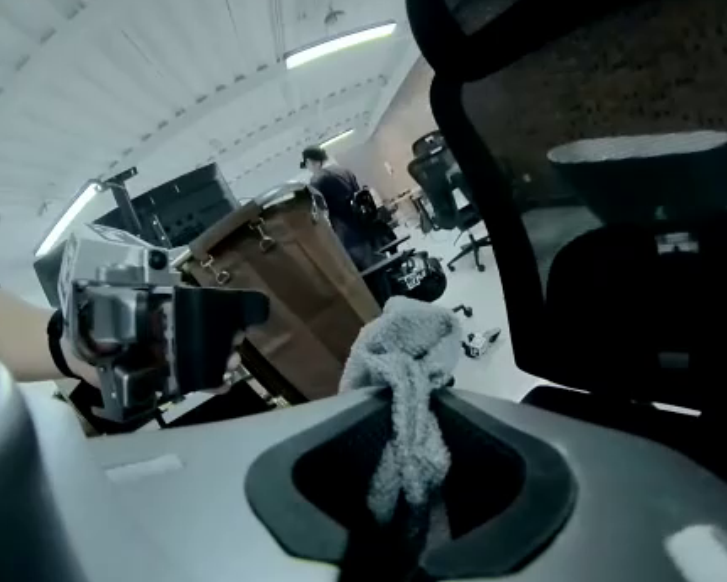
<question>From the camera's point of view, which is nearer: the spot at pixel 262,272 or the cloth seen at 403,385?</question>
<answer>cloth seen at 403,385</answer>
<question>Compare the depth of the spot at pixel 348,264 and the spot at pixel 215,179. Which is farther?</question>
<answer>spot at pixel 215,179</answer>
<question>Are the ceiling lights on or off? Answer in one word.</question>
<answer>On</answer>
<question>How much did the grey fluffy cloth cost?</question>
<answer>The photo can't show that.</answer>
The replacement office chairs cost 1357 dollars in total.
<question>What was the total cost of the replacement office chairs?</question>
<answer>1357 dollars</answer>
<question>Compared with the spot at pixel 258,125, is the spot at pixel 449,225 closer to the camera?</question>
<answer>yes</answer>
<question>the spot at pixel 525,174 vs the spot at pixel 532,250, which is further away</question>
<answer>spot at pixel 532,250</answer>
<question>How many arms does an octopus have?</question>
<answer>Eight arms</answer>
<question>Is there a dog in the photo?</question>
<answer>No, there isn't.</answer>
